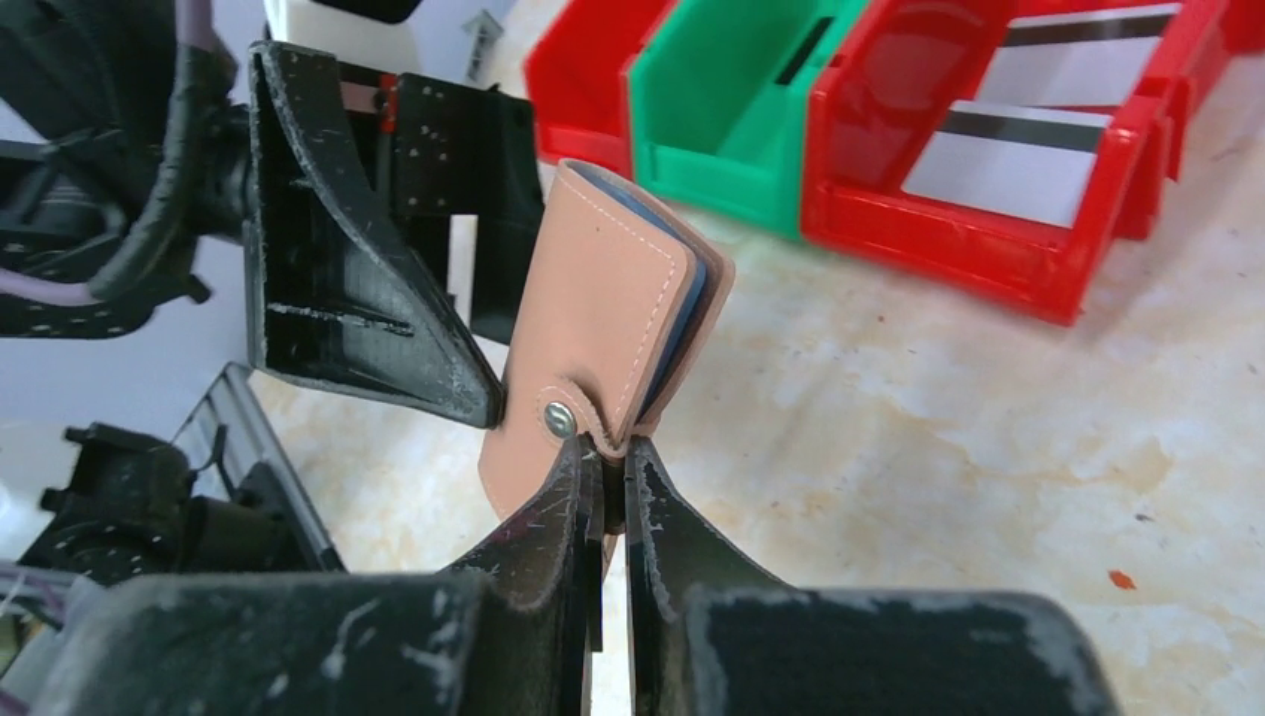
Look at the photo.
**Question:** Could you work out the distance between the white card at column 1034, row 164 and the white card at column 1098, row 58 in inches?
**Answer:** 2.3

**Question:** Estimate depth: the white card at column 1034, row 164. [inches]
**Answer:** 11.0

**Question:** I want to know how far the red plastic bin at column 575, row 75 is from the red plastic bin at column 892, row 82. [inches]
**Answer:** 9.3

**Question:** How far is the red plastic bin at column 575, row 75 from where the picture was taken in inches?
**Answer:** 17.6

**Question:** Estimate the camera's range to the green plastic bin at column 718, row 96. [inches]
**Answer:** 15.1

